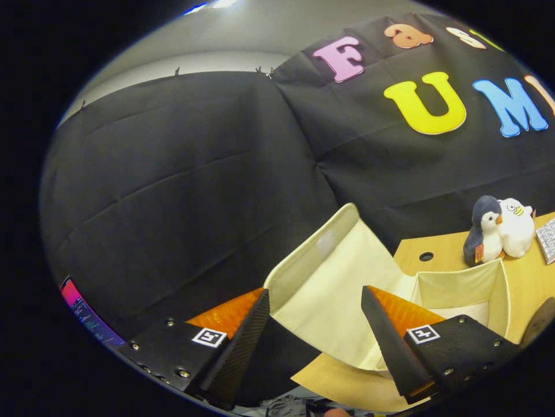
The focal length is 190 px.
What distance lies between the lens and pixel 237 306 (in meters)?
0.113

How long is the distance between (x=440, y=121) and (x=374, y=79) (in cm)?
36.1

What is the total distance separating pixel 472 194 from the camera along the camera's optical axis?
1.474 ft

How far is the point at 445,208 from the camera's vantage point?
1.856ft

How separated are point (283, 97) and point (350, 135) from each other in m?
0.475

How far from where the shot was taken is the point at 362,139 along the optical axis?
738 millimetres

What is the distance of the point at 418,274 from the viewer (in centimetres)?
29.5

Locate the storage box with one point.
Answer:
[339, 278]

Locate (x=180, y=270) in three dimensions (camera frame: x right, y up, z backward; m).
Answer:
(-0.314, -0.213, -0.512)

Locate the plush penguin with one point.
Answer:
(483, 231)

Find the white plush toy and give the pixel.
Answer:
(518, 227)

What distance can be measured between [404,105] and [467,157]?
35.9 cm

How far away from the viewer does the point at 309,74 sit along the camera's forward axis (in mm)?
758

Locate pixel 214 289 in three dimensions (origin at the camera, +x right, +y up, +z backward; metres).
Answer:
(-0.220, -0.296, -0.552)

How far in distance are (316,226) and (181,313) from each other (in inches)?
26.38

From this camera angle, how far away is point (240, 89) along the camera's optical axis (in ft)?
2.446

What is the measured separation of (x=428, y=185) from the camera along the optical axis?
0.599m

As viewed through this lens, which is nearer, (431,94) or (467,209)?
(431,94)

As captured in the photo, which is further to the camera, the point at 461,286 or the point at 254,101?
the point at 254,101

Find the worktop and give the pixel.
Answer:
(529,278)
